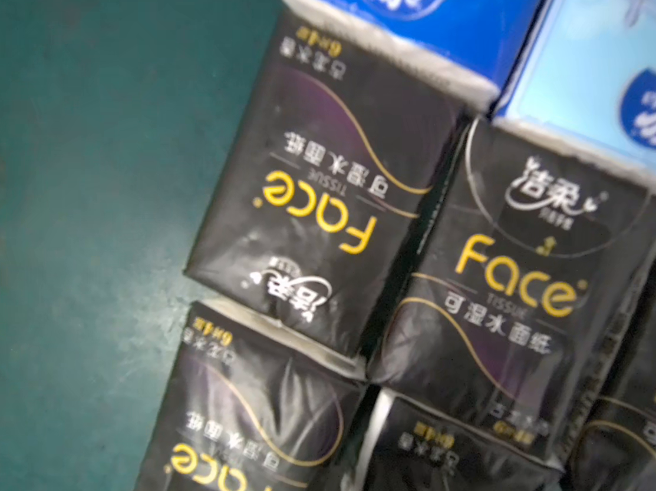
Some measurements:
Determine the physical width of the black tissue packet located at (543, 236). Answer in cm.
4.3 centimetres

How far is the black tissue packet located at (543, 236) from where the picture was taken? Answer in cm.
8.6 centimetres

